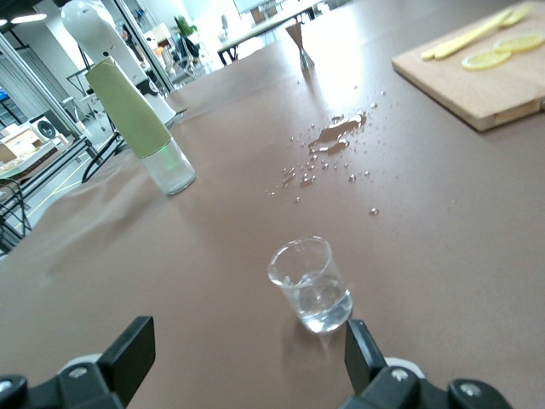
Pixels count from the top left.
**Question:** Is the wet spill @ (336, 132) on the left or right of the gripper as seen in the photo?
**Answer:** It's right for the wet spill @ (336, 132).

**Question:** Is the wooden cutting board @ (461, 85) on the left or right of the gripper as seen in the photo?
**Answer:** It's right for the wooden cutting board @ (461, 85).

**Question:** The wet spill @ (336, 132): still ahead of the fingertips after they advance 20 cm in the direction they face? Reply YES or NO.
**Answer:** YES

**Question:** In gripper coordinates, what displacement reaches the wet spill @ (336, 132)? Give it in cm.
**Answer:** In the gripper's own frame, the offset from the fingertips to the wet spill @ (336, 132) is 11.2 cm to the right, 13.3 cm up and 37.1 cm forward.

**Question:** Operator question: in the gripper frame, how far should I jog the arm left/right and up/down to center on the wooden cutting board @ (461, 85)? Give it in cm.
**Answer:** Move the gripper 25.6 cm to the right and 18.5 cm up.

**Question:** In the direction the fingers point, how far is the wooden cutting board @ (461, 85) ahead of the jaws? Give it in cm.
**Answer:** 28.2 cm.

